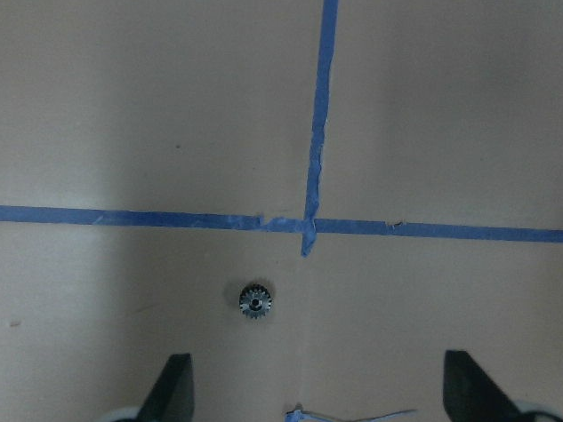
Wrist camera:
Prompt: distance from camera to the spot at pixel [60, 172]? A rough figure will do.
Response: About 260 mm.

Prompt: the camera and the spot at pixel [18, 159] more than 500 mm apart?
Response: No.

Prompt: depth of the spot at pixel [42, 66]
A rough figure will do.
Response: About 250 mm.

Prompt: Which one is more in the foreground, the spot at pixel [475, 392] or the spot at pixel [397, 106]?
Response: The spot at pixel [475, 392].

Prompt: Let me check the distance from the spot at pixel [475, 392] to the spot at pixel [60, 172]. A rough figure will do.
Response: About 253 mm.

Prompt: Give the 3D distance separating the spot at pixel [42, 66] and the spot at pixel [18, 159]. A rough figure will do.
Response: About 59 mm.

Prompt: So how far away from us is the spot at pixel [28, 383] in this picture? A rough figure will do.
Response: About 276 mm.

